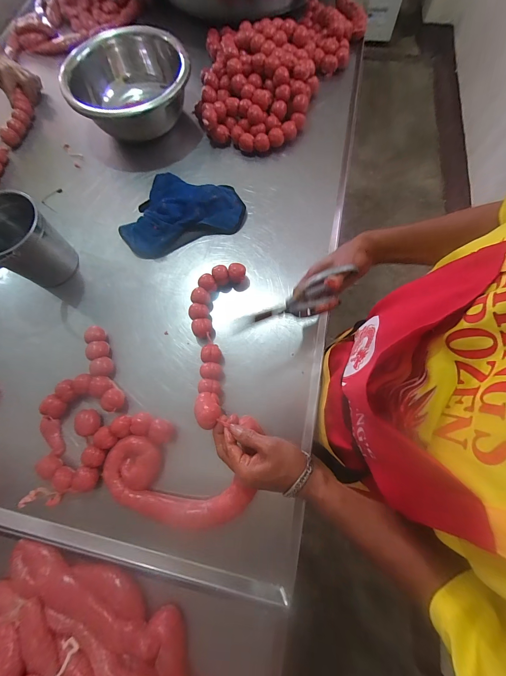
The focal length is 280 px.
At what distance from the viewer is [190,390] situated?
1.655 ft

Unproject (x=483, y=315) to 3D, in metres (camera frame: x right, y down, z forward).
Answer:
(0.156, -0.015, 0.187)

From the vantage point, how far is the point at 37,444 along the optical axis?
50.0 centimetres

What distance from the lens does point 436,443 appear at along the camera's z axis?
0.650ft

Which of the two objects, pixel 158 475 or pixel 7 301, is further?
pixel 7 301

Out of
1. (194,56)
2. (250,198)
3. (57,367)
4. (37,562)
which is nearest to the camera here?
(37,562)

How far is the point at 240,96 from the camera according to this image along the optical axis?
644 millimetres

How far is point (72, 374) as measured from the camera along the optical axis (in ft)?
1.81

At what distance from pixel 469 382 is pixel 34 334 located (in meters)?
0.69

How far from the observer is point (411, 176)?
5.160 ft

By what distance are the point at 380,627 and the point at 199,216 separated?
5.044ft

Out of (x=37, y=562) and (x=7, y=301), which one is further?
(x=7, y=301)

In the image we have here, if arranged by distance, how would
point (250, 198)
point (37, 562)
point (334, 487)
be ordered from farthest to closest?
point (250, 198)
point (37, 562)
point (334, 487)

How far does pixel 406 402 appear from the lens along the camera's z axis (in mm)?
242

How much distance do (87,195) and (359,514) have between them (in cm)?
80.0

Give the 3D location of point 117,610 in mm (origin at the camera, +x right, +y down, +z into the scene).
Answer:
(-194, 390, 394)

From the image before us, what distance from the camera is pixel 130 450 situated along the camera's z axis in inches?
17.75

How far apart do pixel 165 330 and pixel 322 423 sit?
1.093 ft

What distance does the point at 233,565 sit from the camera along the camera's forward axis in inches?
16.58

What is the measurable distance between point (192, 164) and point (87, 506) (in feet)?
2.37

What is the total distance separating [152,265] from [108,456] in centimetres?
37.1

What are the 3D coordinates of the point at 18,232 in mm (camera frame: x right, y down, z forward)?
(-434, -194, 510)
